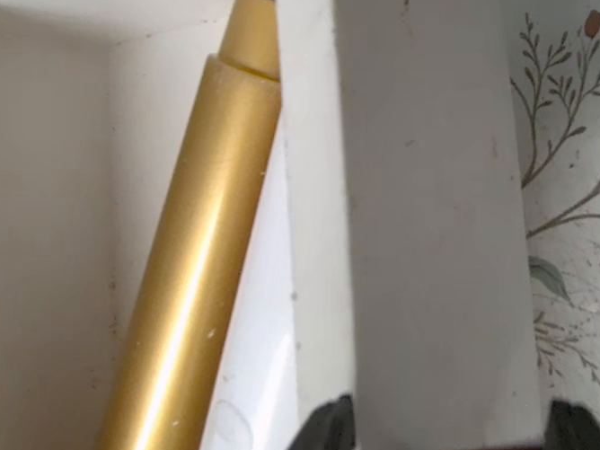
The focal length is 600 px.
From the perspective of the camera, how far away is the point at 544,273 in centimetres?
23.3

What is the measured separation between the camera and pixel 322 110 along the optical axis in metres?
0.108

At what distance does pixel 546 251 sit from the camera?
23.1 cm

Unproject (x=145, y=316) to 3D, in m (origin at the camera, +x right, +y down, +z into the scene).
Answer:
(-0.043, 0.023, 0.209)

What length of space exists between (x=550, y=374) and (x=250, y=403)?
0.125 metres

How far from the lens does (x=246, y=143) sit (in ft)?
0.601

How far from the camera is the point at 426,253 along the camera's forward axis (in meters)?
0.123

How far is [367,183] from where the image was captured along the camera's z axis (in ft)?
0.365

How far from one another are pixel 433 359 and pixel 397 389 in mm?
12

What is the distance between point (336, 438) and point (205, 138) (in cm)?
11.0

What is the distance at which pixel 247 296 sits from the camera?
0.187 m

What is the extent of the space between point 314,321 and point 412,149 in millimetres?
36

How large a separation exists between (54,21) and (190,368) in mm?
115

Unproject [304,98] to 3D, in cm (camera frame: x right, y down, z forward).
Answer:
(0.1, -2.1, 11.0)

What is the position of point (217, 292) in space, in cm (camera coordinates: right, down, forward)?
(-2.2, 1.7, 19.8)

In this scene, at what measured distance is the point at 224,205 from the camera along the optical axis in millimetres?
190

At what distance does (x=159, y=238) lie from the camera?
0.203 metres
